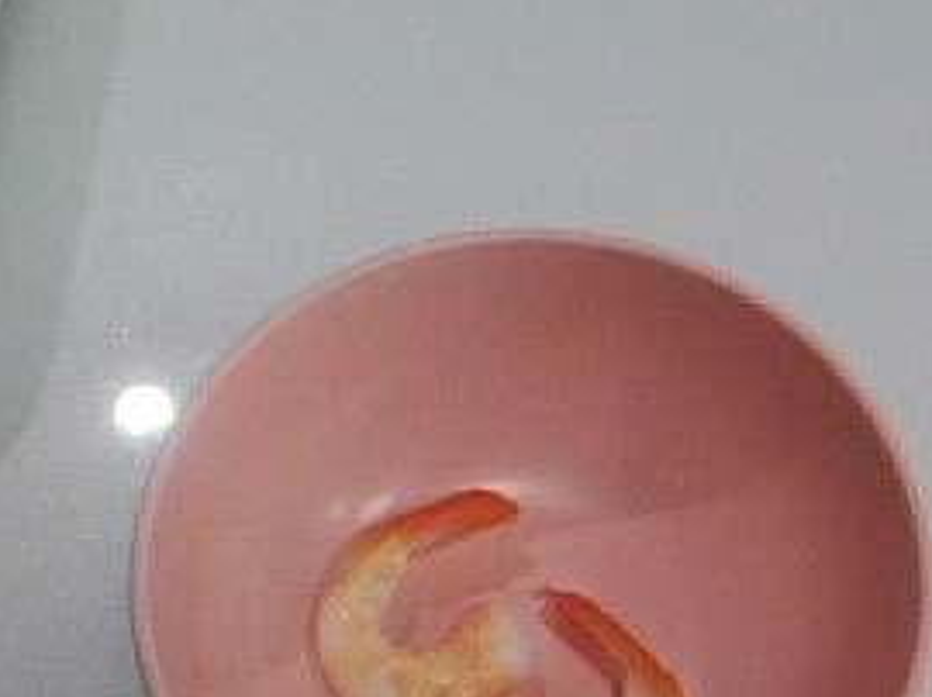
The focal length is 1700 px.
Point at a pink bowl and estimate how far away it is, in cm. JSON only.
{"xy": [709, 477], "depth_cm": 33.4}
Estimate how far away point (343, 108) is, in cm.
41.5
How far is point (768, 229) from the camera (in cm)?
39.7
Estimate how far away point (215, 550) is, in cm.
30.4
